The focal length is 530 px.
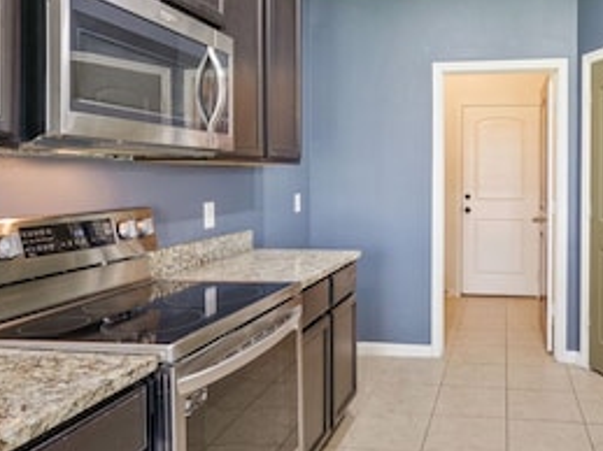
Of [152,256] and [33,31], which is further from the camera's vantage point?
[152,256]

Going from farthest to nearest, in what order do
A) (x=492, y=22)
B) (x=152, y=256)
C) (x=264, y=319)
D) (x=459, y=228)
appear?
(x=459, y=228) > (x=492, y=22) > (x=152, y=256) > (x=264, y=319)

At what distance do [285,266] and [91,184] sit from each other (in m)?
0.85

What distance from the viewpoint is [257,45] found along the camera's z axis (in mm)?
2383

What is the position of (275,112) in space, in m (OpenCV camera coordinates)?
(-0.08, -0.55, 2.61)

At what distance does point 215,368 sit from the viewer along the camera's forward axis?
4.81 feet

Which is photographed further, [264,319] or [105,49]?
[264,319]

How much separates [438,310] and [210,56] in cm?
247

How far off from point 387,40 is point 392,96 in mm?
390

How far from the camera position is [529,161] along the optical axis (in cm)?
494

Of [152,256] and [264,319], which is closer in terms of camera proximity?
[264,319]

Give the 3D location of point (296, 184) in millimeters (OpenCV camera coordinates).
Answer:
(32, -289, 3630)

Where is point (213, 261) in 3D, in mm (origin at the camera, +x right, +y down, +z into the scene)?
(-347, 146, 2666)

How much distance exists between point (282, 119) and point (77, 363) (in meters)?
1.67

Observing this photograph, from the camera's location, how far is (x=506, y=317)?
449cm

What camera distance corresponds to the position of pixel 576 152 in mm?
3162

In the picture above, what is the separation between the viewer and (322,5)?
3697mm

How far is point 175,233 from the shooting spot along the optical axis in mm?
2482

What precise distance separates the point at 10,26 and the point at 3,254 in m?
0.61

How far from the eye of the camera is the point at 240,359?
1580mm

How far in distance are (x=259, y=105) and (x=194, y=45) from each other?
70cm

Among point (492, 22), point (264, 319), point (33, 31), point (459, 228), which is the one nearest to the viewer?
point (33, 31)

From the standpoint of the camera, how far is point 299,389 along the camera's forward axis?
205cm
